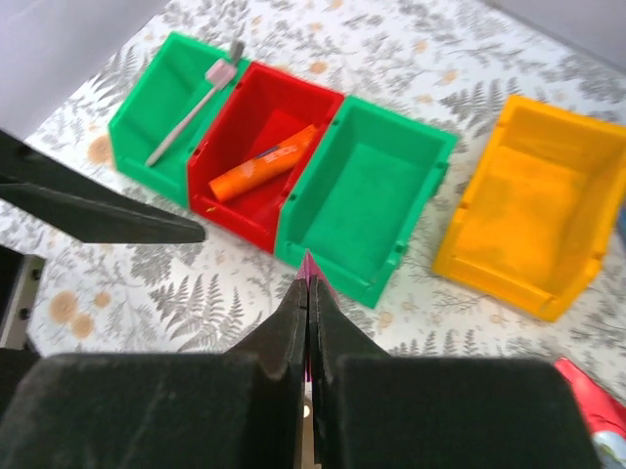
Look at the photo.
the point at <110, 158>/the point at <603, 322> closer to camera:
point at <603, 322>
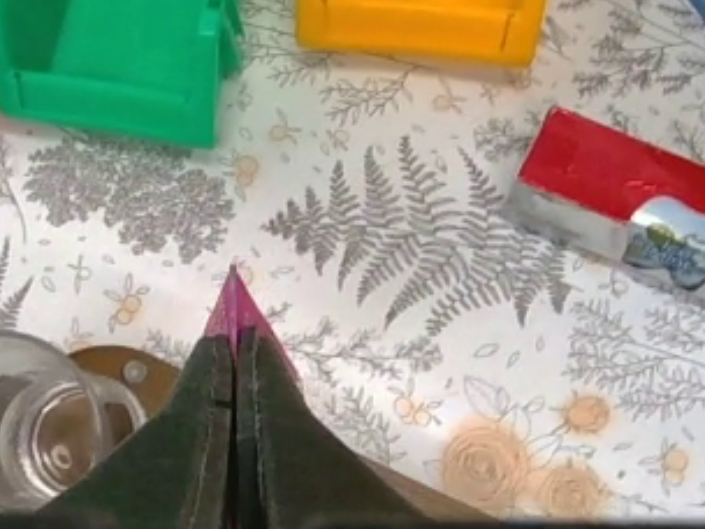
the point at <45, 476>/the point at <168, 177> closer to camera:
point at <45, 476>
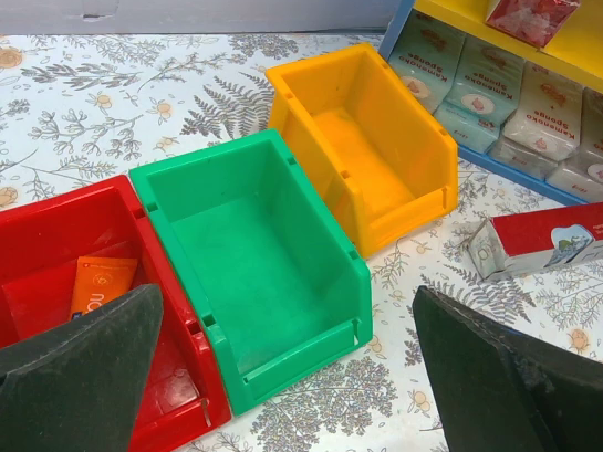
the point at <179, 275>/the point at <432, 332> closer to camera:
point at <432, 332>
